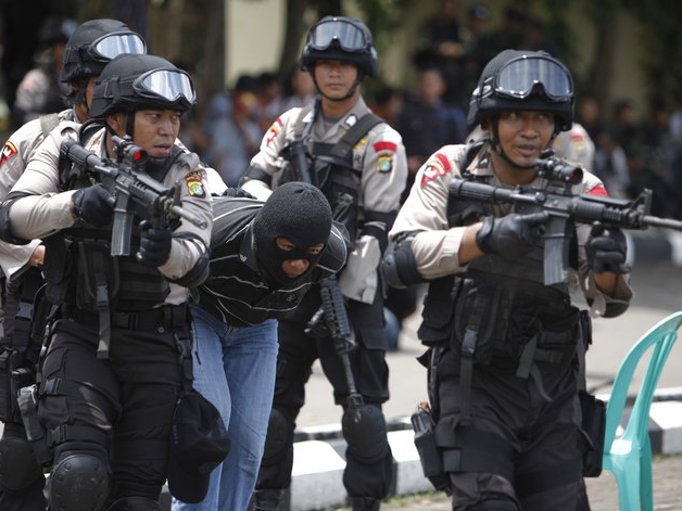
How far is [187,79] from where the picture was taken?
905cm

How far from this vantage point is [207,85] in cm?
2856

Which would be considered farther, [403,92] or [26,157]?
[403,92]

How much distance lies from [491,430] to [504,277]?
53 cm

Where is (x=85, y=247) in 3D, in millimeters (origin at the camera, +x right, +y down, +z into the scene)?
(-791, -24, 8897)

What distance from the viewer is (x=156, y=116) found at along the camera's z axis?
896cm

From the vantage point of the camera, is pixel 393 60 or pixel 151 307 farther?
pixel 393 60

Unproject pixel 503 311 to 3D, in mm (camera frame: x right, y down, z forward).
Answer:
(505, 176, 8946)

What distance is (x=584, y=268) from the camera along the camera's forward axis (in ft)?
29.4

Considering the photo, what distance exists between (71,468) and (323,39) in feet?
14.4

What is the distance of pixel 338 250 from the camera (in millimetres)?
9453

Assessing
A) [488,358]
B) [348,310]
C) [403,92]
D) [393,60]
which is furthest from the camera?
[393,60]

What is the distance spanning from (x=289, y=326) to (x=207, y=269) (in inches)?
124

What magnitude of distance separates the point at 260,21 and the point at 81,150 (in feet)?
107

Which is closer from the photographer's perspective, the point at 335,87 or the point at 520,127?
the point at 520,127

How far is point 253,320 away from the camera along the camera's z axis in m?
9.62

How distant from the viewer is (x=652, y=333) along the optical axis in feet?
36.1

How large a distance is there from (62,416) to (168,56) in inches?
928

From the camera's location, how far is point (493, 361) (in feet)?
29.5

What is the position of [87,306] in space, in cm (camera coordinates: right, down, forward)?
(-78, 16, 889)

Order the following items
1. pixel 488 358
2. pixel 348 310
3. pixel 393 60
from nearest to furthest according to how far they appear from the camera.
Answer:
1. pixel 488 358
2. pixel 348 310
3. pixel 393 60

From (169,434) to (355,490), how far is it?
2.71 m

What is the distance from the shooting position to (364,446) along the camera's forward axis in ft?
37.7
